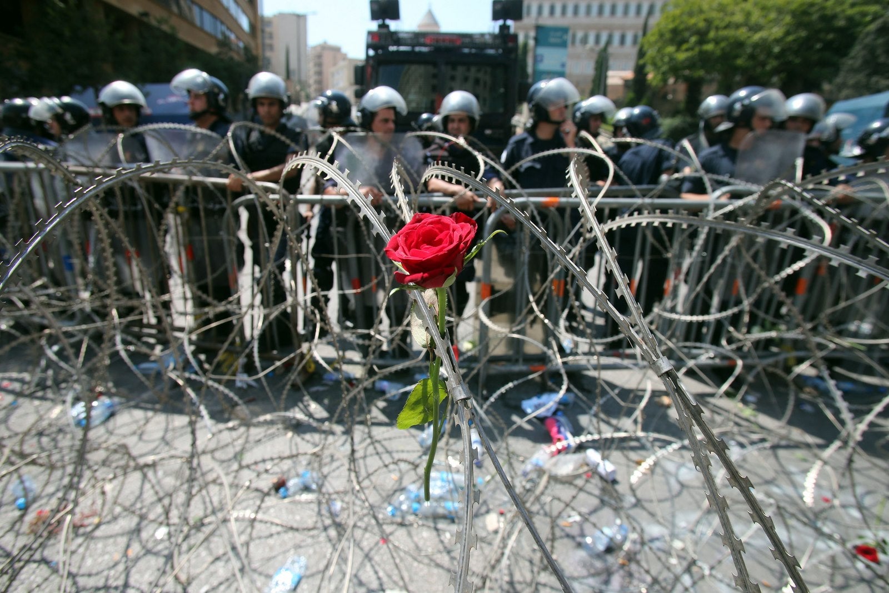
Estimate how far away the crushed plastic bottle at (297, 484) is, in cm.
257.6
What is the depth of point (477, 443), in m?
2.924
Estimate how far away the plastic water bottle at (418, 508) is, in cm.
241.0
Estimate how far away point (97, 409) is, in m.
3.127
